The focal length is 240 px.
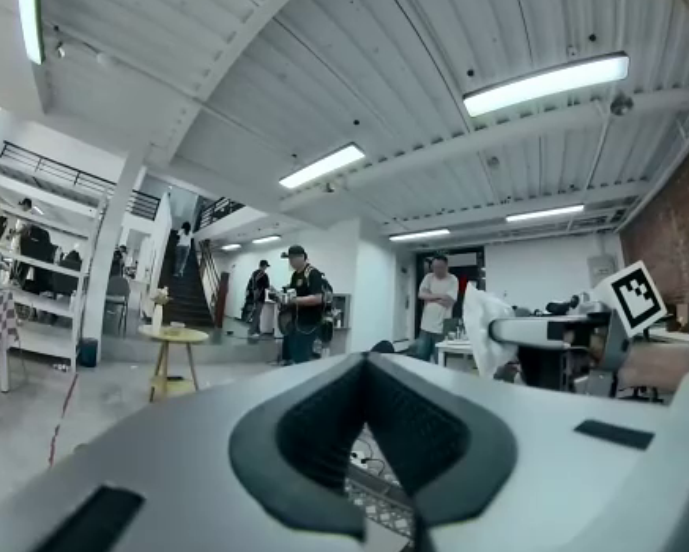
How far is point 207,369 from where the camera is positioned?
3.054 m

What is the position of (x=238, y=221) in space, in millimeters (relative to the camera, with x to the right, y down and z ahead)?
(-2331, -1141, 4929)

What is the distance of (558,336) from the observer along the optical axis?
0.581ft

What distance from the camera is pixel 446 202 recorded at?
361.8cm

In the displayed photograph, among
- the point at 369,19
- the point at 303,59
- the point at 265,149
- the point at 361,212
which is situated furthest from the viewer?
the point at 361,212

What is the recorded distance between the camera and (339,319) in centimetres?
423.2

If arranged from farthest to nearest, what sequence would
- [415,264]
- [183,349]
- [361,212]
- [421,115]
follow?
1. [415,264]
2. [361,212]
3. [183,349]
4. [421,115]

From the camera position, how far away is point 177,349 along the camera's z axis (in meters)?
2.994

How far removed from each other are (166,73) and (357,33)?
1.745 meters

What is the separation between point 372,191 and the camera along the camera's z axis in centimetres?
349.7

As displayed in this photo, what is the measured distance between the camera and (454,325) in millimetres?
2754

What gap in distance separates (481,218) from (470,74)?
9.117ft

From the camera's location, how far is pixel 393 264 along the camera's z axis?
514.9 cm

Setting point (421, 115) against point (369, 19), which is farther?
point (421, 115)

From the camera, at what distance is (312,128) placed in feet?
7.186

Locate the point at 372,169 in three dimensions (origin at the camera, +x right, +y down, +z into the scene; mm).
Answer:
(346, -1325, 2753)

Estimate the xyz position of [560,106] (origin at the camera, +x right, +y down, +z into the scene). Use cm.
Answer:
(199.7, -149.6, 133.7)

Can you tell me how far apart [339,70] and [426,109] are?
0.877 meters

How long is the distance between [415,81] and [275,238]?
180.42 inches

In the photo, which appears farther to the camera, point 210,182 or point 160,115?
point 210,182

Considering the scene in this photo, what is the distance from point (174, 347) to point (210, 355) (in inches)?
21.80

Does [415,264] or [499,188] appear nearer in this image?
[499,188]

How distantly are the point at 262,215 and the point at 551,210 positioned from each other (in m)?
5.003
